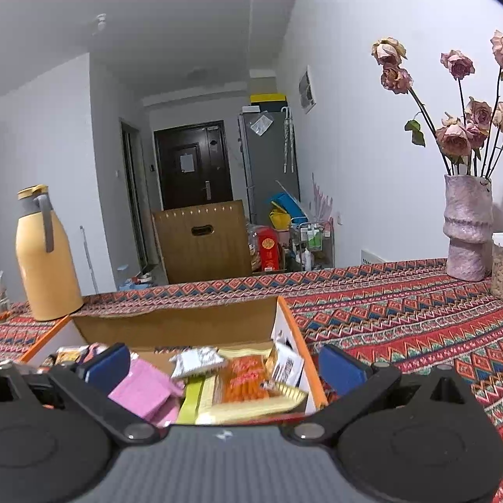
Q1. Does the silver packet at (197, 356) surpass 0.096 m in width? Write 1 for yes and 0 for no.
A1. 0

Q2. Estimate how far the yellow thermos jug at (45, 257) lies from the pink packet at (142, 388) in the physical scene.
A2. approx. 46.7 cm

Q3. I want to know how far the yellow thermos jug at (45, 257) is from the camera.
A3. approx. 55.8 cm

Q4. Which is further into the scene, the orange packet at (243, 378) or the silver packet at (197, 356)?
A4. the silver packet

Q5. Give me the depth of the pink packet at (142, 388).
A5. approx. 25.7 cm

